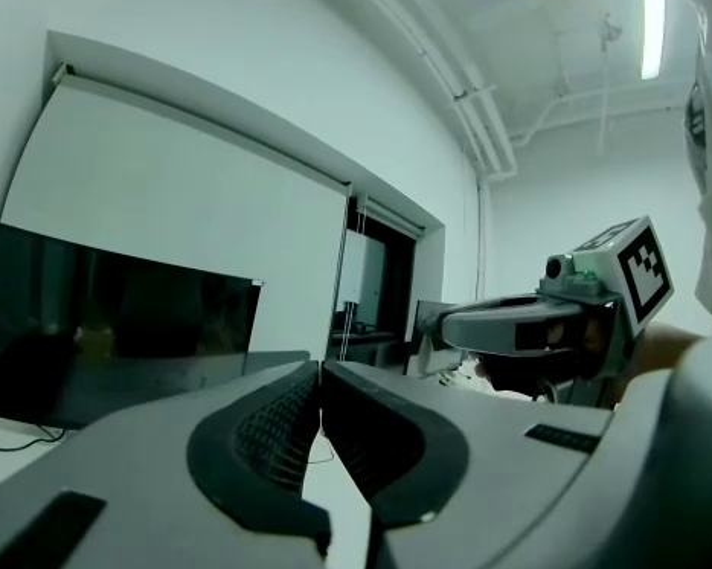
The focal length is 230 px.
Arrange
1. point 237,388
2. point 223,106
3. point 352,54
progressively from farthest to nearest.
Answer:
point 352,54
point 223,106
point 237,388

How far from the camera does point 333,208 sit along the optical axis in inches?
42.22

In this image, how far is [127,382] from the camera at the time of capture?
0.996 feet

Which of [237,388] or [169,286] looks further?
[169,286]

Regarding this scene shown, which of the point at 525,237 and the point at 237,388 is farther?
the point at 525,237

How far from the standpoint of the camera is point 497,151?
2349 millimetres

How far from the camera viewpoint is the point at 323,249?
1.047 meters

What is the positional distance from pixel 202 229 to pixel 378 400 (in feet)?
2.602

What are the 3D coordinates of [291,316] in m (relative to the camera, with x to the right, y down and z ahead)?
(-0.267, 0.140, 0.947)

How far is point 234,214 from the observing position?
718mm

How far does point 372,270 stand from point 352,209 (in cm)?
53.1

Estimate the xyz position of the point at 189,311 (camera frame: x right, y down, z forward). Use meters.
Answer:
(-0.322, 0.063, 0.383)

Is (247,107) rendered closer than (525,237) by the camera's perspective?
Yes

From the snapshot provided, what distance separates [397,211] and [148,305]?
1463 millimetres

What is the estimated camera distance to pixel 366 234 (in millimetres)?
1576

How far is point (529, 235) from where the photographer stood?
2.481 m

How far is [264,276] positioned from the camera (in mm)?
835

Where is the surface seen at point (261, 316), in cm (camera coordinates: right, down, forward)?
(-35.9, 13.0, 83.8)

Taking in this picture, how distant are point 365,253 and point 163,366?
1.370m

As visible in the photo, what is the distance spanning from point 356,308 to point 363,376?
58.36 inches

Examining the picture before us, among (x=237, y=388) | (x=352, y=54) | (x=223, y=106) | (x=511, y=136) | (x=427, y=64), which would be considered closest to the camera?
(x=237, y=388)

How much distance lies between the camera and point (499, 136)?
6.284 feet

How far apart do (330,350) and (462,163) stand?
7.536 feet
